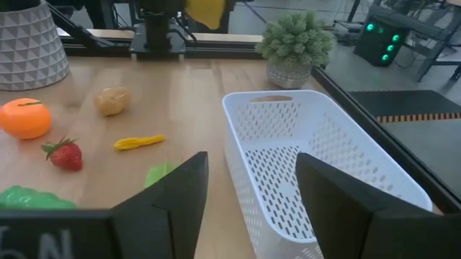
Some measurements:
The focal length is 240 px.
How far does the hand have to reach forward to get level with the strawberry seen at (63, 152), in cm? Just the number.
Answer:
15.0
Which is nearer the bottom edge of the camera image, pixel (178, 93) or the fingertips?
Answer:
the fingertips
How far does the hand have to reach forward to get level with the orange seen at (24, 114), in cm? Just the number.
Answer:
18.7
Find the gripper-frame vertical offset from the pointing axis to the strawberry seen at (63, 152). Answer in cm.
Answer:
down: 6.7
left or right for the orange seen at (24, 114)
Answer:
left
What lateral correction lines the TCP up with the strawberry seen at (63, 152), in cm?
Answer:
left: 20.7
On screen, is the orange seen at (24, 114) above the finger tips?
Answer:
yes
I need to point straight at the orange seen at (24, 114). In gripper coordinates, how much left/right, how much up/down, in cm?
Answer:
left: 27.1, then down: 3.1
